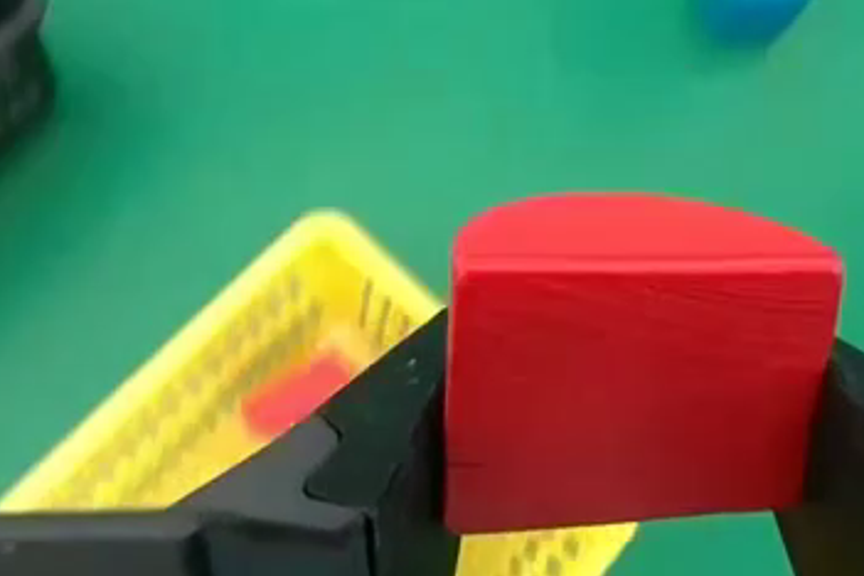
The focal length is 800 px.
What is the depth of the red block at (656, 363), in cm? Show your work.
Real size ~ 3.8 cm
Endpoints: (449, 363), (825, 363)
Size in pixels = 825 - 449 = 376 px
Depth = focal length * real size / size in pixels = 800 * 3.8 / 376 = 8.1 cm
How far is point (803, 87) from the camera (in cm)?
29.8
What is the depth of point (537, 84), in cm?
28.4
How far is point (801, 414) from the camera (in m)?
0.081
